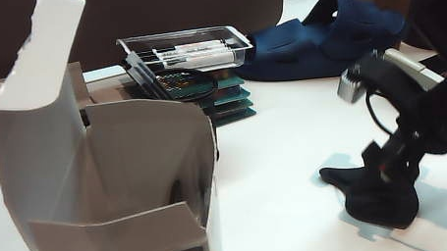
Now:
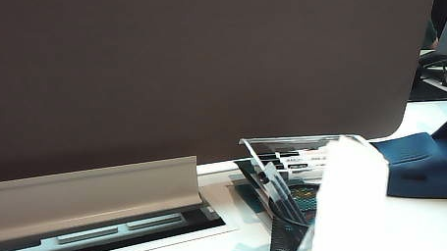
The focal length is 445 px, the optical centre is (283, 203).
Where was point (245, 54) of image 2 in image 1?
out of view
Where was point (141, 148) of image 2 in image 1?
hidden
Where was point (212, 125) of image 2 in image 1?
[90, 30]
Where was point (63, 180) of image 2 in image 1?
out of view
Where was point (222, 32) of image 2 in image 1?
out of view
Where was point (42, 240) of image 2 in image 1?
out of view
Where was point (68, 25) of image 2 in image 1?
out of view
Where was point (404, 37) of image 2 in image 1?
out of view
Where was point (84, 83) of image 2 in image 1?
out of view
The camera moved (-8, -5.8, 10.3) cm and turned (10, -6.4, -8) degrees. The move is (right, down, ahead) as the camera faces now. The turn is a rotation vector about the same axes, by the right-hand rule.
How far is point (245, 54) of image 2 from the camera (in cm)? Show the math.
Same point in image 1: out of view, so can't triangulate
Estimated depth: about 60.5 cm
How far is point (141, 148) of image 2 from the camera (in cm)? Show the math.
Same point in image 1: hidden, so can't triangulate
Estimated depth: about 59.7 cm
